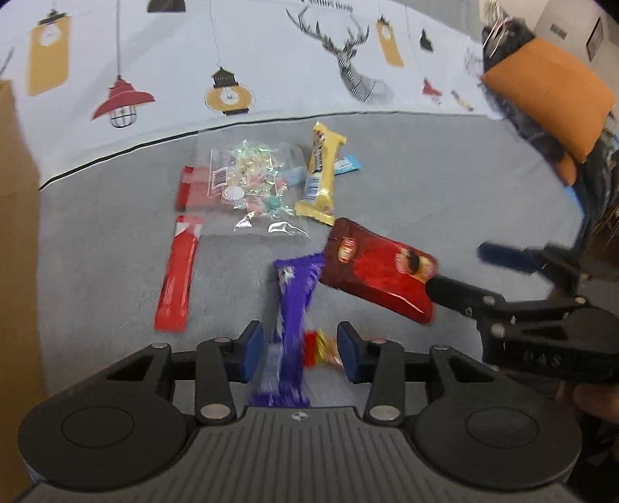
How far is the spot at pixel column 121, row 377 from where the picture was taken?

Around 6.8 cm.

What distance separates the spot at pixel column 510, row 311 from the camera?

Around 12.0 cm.

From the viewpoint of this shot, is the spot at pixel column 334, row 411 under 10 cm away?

Yes.

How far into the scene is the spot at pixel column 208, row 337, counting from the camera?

Around 18.4 cm.

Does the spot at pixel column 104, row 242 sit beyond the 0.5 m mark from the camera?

No.

